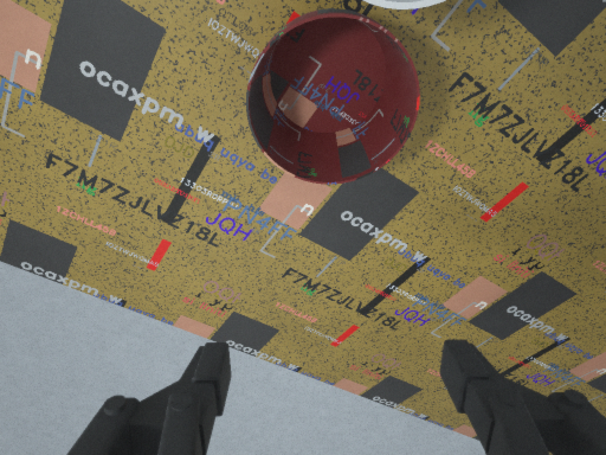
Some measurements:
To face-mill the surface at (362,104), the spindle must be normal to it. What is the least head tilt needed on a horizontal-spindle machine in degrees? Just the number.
90
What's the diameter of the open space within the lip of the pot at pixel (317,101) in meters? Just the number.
0.103
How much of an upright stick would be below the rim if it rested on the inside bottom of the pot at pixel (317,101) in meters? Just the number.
0.062
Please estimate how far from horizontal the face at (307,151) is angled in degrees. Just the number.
81
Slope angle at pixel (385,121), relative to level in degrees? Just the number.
80
